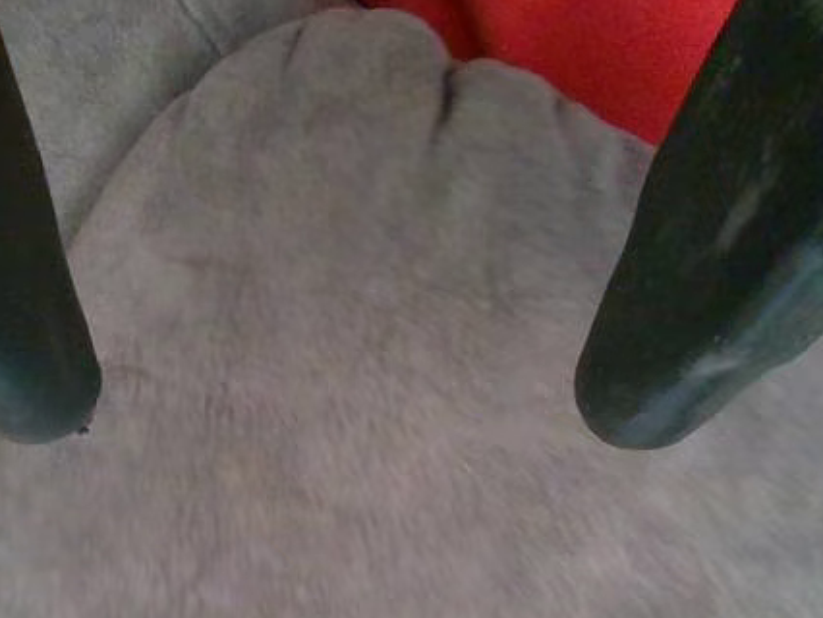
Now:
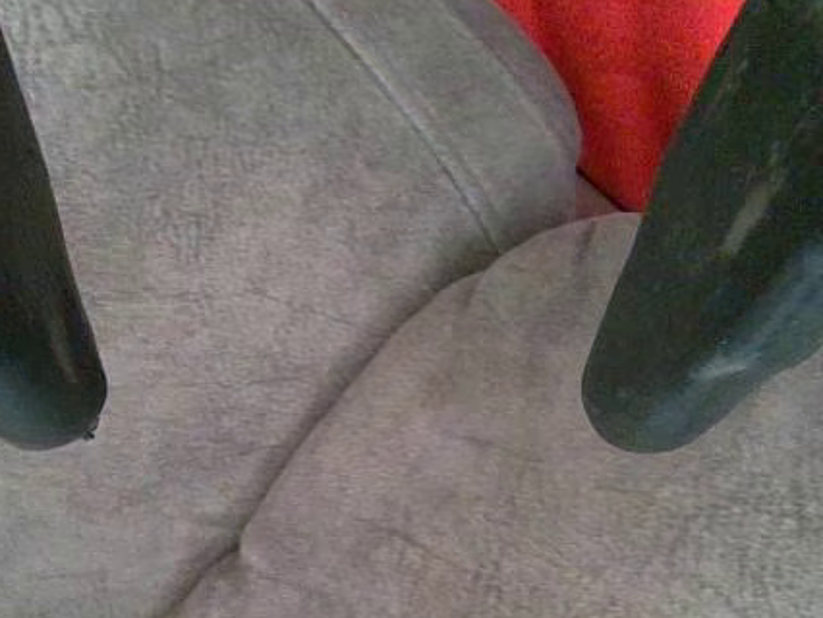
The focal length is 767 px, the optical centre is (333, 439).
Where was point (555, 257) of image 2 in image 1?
[264, 59]
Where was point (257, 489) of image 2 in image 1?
hidden
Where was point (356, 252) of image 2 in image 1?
[66, 74]
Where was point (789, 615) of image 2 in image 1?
[490, 392]
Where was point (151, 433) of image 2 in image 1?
out of view
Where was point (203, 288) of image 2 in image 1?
out of view
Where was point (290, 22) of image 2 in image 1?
out of view
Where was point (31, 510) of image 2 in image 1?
out of view
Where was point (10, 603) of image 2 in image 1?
out of view
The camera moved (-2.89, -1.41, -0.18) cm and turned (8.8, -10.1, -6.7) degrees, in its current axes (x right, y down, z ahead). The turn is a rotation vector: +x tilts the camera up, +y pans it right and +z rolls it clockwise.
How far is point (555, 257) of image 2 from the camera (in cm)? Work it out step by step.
Match in image 1: (264, 59)
Lens distortion: small
Without the rotation = (264, 59) rotated by (-8.8, 10.1, 6.7) degrees = (435, 198)
Shift in x = 435 - 555 = -120 px
Pixels from centre = 435 - 333 = 102 px
Depth = (focal length * move right - pixels from centre * move ahead) / shift = (767 * (-2.89) - 102 * (-0.18)) / (-120) = (-2216.63 - (-18.36)) / (-120) = -2198.27 / (-120) = 18.3 cm
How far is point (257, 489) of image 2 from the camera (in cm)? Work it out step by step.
Match in image 1: hidden, so can't triangulate
Depth: about 25.1 cm
